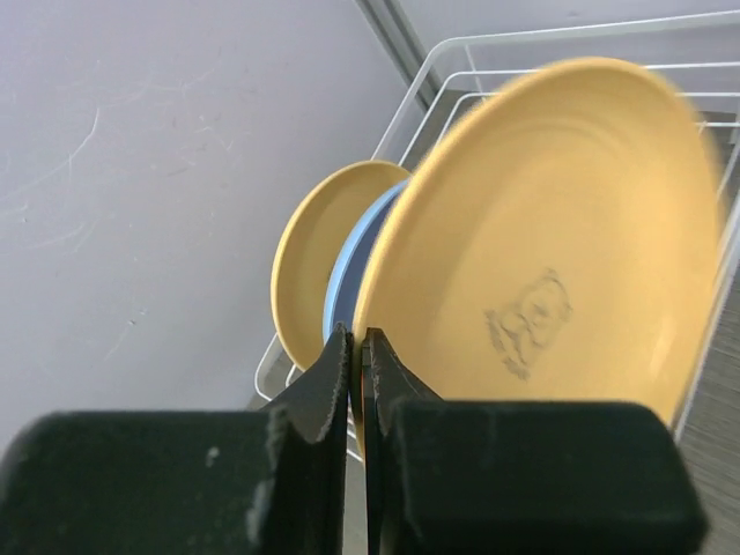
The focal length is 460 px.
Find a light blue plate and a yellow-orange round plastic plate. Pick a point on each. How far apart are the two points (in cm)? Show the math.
Light blue plate: pixel (342, 289), depth ≈ 30.0 cm
Yellow-orange round plastic plate: pixel (319, 226), depth ≈ 36.8 cm
Difference in the image plane ≈ 5.5 cm
Depth difference = 36.8 − 30.0 = 6.8 cm
Straight-line distance = √(difference in the image plane² + depth difference²) = √(5.5² + 6.8²) = 8.7 cm
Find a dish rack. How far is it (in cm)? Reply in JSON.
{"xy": [692, 49], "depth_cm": 36.8}
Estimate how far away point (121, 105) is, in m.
0.381
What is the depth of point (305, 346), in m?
0.363
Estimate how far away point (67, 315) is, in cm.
40.4
